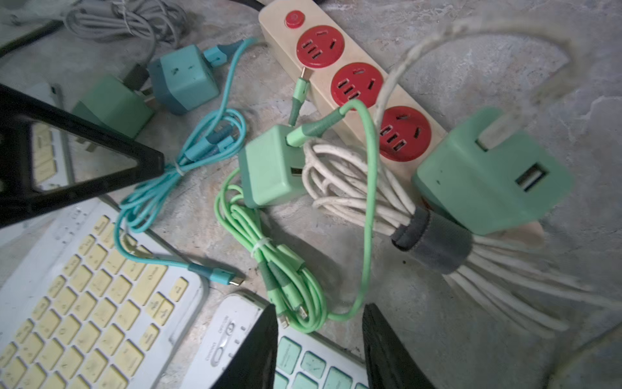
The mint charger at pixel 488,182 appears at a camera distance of 8.0 cm.
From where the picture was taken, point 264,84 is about 20.0 cm away.
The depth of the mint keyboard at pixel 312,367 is 13.4 cm.
